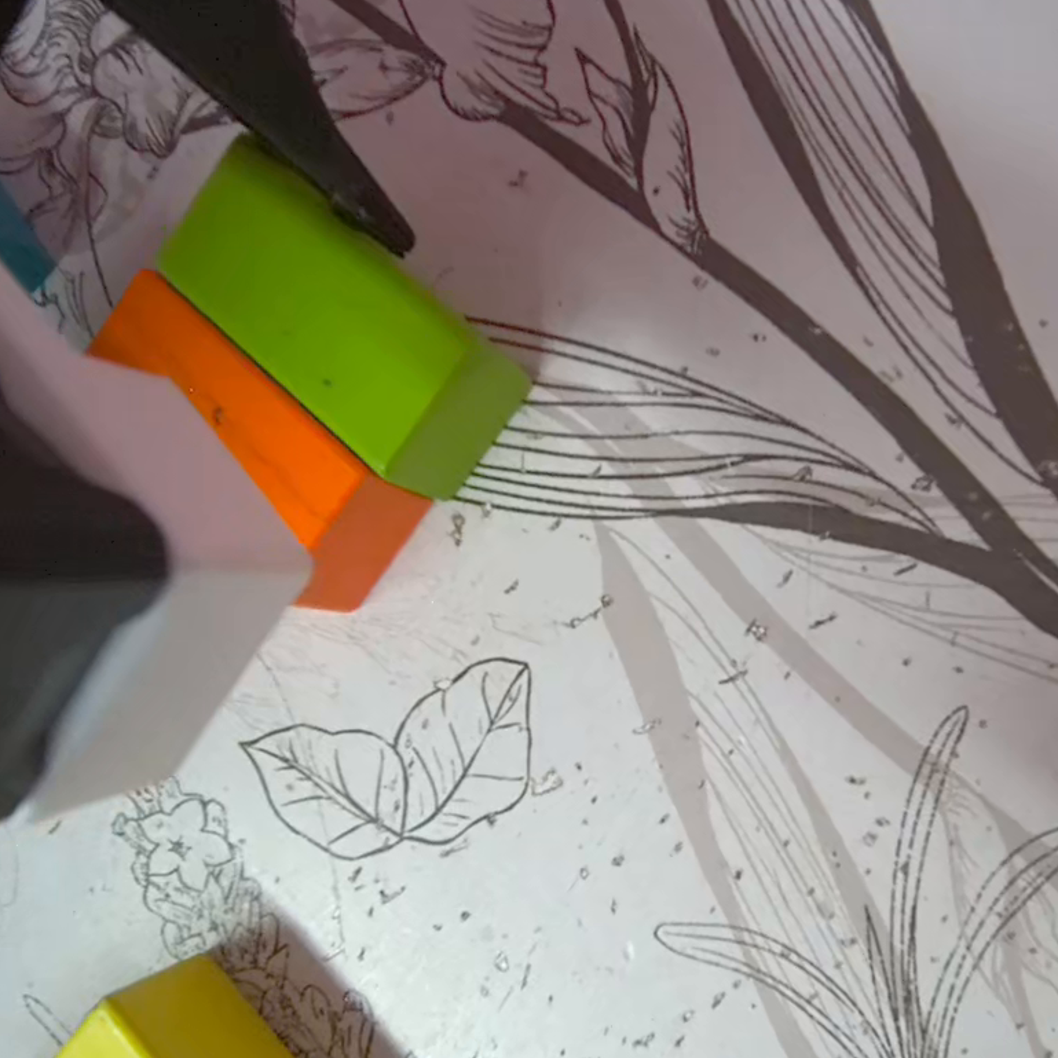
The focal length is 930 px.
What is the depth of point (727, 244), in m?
0.185
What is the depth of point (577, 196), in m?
0.191
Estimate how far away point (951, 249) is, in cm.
17.8
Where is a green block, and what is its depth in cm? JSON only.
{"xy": [379, 357], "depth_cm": 16.5}
